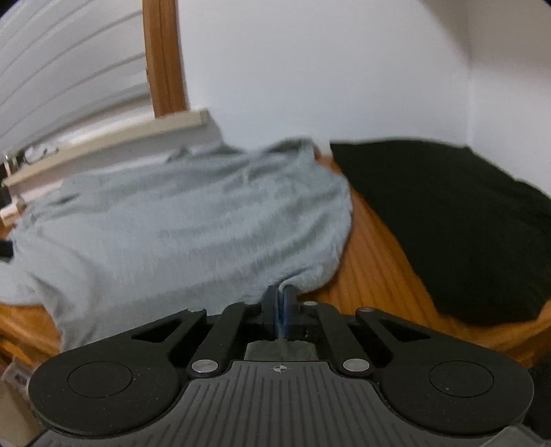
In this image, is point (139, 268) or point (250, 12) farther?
point (250, 12)

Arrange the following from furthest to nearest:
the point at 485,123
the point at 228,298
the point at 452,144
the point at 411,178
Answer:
the point at 452,144 > the point at 485,123 > the point at 411,178 > the point at 228,298

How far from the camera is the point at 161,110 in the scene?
428 mm

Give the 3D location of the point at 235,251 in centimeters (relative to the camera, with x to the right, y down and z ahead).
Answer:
(-4.4, 2.0, 23.6)

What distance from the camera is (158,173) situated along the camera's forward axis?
37.6cm

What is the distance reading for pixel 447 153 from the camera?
41.3 cm

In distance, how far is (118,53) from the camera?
41.2 cm

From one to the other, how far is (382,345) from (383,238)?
201 mm

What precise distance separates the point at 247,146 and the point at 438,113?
414 mm

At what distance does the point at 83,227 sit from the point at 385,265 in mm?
398

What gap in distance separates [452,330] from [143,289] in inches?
10.10

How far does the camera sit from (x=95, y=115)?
0.501 m

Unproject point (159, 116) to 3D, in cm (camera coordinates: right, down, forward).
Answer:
(-24.5, -22.7, 43.5)

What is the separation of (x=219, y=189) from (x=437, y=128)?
0.465m

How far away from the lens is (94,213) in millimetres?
331

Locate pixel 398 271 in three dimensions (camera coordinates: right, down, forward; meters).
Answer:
(0.104, 0.036, 0.211)

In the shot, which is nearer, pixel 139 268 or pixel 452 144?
pixel 139 268

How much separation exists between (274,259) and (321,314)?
0.457 feet

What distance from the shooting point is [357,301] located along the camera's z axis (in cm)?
19.0

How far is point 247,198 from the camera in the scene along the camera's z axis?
311 millimetres

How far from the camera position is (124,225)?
0.293m

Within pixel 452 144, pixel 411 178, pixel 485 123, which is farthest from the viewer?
pixel 452 144
